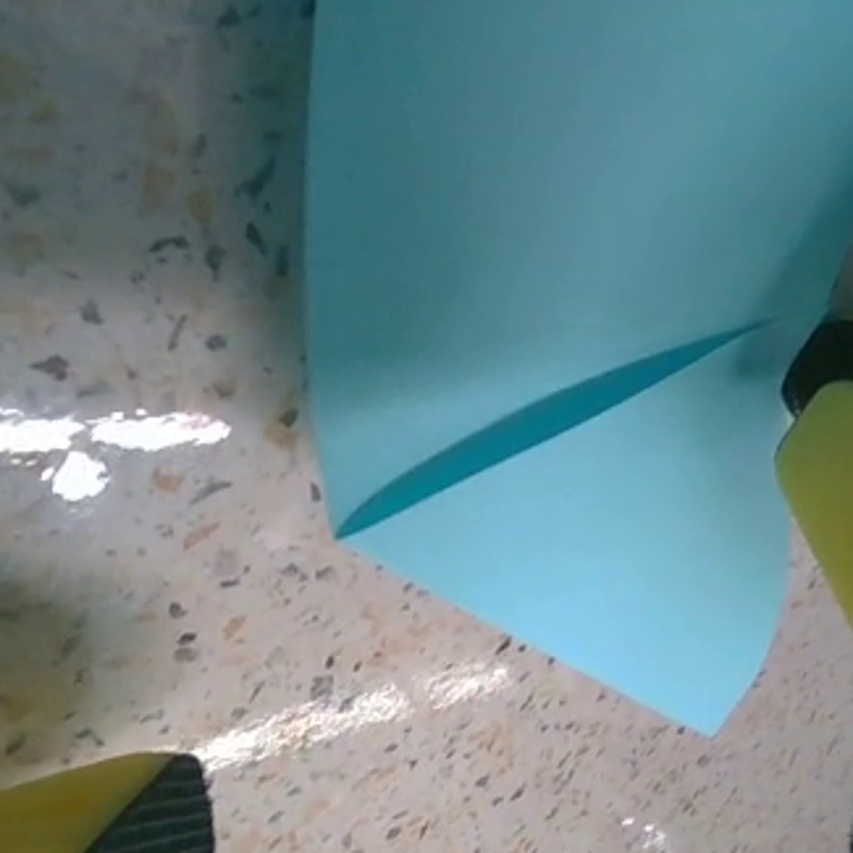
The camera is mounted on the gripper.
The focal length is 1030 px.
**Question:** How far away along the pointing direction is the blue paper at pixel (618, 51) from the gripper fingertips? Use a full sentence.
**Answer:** In the pointing direction, the distance still to close between the jaws and the blue paper at pixel (618, 51) is 4cm.

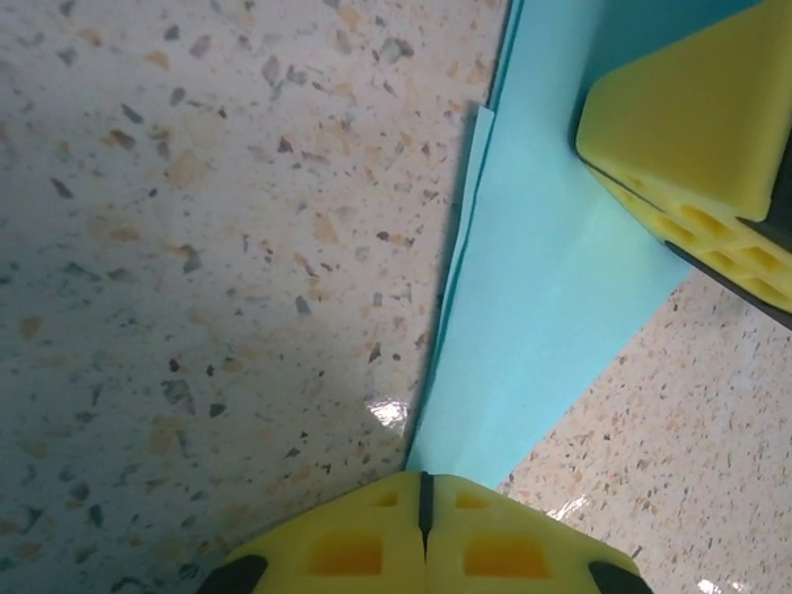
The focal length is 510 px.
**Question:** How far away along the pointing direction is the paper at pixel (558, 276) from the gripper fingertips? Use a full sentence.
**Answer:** In the pointing direction, the distance still to close between the jaws and the paper at pixel (558, 276) is 3cm.

